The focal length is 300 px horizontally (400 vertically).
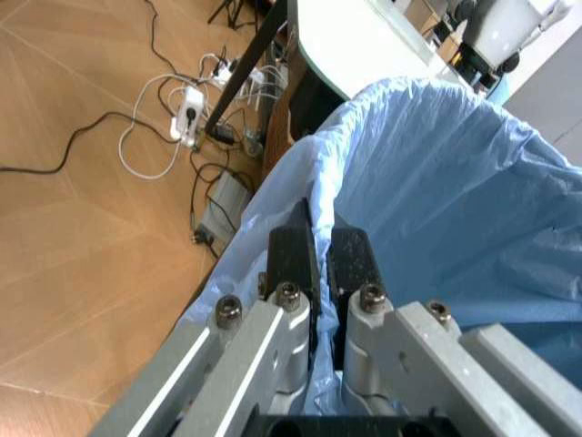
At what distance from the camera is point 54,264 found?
748mm

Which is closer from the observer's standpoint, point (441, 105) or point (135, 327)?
point (441, 105)

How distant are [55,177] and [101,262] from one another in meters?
0.24

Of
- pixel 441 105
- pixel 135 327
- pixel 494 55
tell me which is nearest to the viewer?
pixel 441 105

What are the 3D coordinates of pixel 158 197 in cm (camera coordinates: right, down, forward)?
(-46.1, -5.9, 102.4)

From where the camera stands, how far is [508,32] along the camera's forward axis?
1.06 m

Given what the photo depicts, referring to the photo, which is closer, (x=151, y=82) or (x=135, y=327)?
(x=135, y=327)

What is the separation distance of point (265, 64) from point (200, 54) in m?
0.38

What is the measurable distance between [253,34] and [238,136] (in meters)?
0.86

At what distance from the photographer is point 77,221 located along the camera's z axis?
0.83 metres

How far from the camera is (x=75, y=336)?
0.71m

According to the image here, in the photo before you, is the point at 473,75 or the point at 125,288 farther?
the point at 473,75

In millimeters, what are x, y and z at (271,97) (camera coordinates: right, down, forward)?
(-97, -477, 1532)

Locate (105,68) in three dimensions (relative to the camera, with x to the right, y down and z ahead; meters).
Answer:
(-0.724, -0.442, 1.134)

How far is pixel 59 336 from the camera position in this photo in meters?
0.69

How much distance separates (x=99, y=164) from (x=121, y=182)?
77 millimetres

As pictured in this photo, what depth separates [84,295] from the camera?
0.76m

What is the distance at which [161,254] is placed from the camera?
935 mm

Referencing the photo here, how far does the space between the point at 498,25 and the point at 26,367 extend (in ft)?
5.23

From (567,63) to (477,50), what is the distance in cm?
117.2

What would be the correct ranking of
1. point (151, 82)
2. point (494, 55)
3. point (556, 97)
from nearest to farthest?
1. point (494, 55)
2. point (151, 82)
3. point (556, 97)

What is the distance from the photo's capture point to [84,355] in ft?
2.31

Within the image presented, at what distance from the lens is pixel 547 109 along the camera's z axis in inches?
70.27
